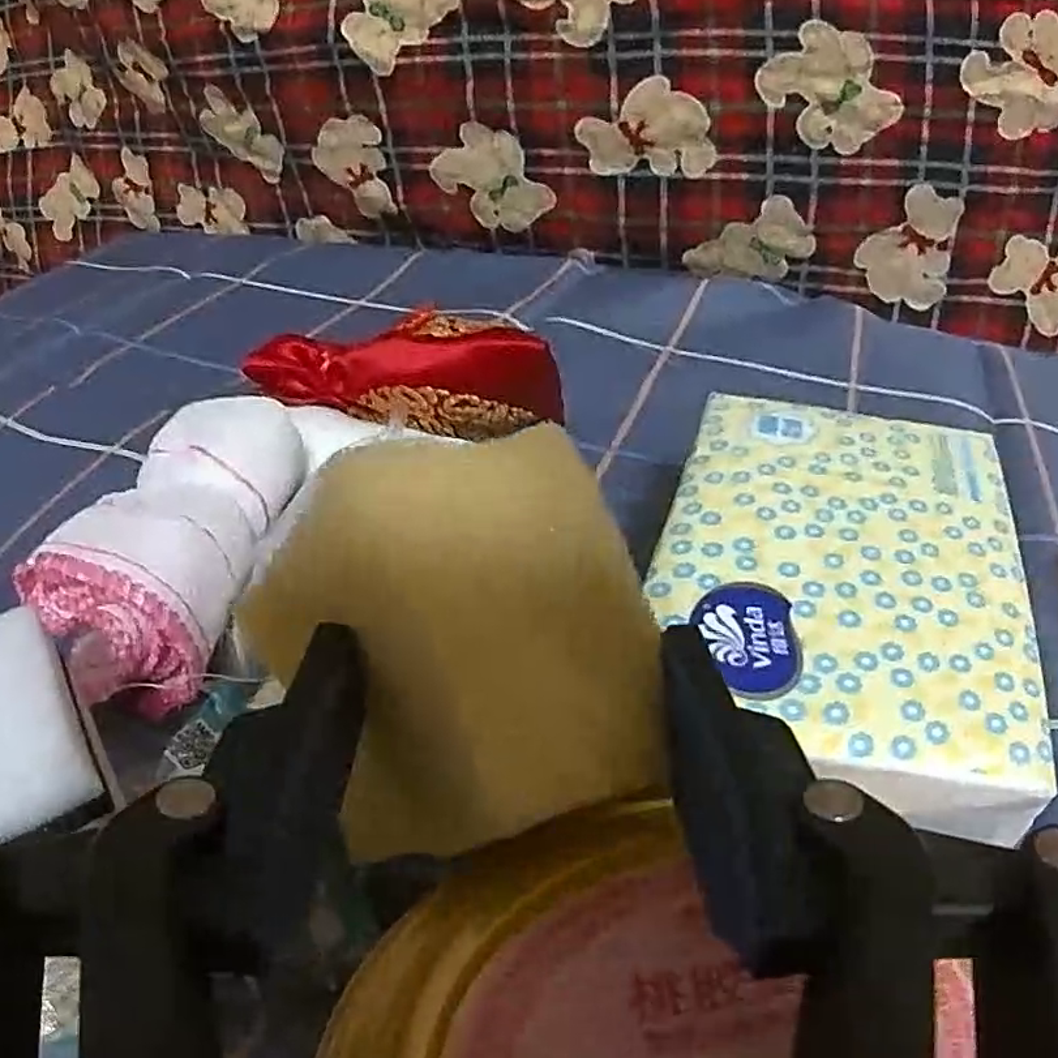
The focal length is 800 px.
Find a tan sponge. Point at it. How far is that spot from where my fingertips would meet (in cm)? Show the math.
Where the fingertips would meet: at (509, 658), depth ≈ 12.9 cm
Tan sponge: at (468, 624), depth ≈ 10.3 cm
Forward = object depth - fingertip depth = 10.3 - 12.9 = -2.6 cm
Right of the fingertips ≈ -0.6 cm
Down from the fingertips ≈ -1.2 cm
Total distance = √(forward² + right² + down²) = √((-2.6)² + (-0.6)² + (-1.2)²) = 2.9 cm
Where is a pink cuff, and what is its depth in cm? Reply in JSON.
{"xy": [181, 545], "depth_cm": 18.6}
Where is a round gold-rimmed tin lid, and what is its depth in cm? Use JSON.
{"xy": [625, 1041], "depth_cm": 8.4}
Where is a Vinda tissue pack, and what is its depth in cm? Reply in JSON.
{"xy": [860, 598], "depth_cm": 15.3}
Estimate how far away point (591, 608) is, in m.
0.109
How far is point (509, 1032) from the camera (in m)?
0.086
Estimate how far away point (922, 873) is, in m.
0.061
